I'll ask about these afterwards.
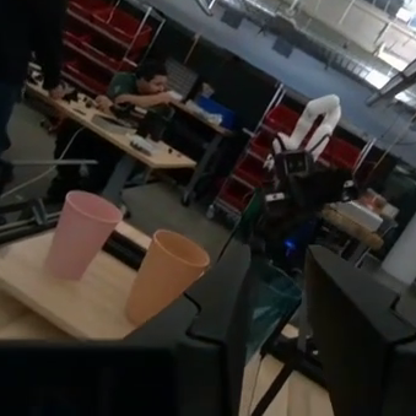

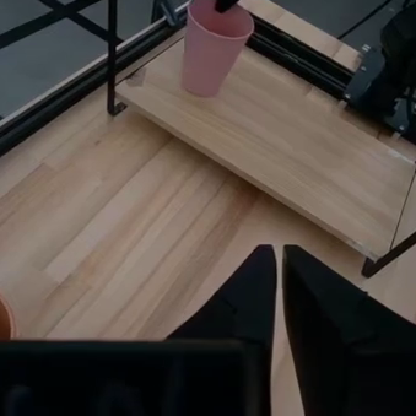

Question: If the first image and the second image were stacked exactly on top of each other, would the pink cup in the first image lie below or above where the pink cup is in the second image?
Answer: below

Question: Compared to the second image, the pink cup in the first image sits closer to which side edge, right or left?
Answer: left

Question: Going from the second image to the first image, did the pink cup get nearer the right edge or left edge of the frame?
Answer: left edge

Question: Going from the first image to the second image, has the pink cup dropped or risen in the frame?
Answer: risen

